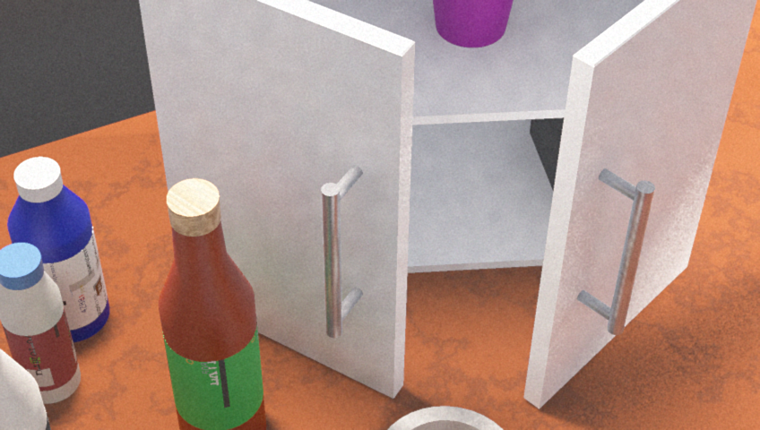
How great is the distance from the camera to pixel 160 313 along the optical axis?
834mm

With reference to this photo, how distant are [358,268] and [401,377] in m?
0.116

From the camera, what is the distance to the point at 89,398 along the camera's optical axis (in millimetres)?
960

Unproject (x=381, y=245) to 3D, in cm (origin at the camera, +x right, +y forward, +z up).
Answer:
(0.1, 85.0, -1.9)

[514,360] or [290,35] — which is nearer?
[290,35]

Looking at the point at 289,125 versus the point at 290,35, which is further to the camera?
the point at 289,125

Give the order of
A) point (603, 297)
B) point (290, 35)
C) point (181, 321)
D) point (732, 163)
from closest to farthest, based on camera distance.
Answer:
point (290, 35) < point (181, 321) < point (603, 297) < point (732, 163)

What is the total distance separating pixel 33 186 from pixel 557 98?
0.361 meters

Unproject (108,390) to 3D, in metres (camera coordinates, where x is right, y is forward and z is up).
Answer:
(-0.194, 0.965, -0.125)

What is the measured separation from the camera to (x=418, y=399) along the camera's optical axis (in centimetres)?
96.1

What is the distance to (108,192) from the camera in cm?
110.1

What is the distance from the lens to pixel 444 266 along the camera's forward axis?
104.1 centimetres

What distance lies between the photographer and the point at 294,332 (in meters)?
0.972

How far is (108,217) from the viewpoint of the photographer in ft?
3.548

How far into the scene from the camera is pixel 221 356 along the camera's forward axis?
33.02 inches

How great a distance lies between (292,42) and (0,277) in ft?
0.852

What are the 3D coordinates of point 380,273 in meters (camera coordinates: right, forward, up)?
(0.000, 0.869, -0.038)

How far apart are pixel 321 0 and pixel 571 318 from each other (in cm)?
30.7

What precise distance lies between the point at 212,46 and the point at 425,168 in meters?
0.337

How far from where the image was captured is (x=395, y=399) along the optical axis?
37.86 inches

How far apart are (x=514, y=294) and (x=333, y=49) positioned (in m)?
0.339

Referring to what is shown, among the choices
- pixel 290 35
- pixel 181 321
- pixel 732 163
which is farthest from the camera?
pixel 732 163
